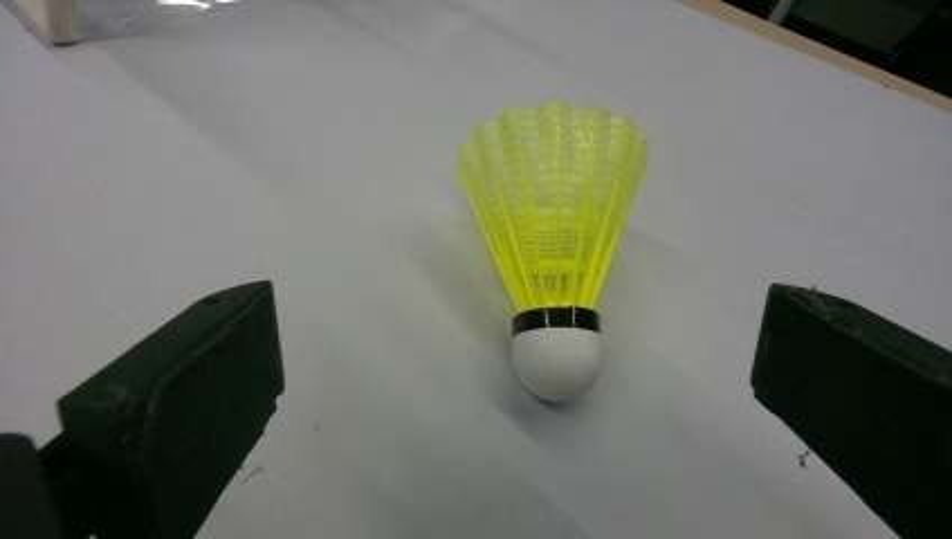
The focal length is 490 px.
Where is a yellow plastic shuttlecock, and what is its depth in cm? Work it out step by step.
Position in the image: (553, 162)
Edge pixels: (512, 342), (564, 103)
Apparent size = √((564 - 512)² + (342 - 103)²) = 245 px
Physical size ≈ 7.2 cm
Distance = focal length × physical size / apparent size = 490 × 7.2 / 245 = 14.4 cm
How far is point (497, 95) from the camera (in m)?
0.247
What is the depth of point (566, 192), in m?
0.143
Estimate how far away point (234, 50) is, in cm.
24.6
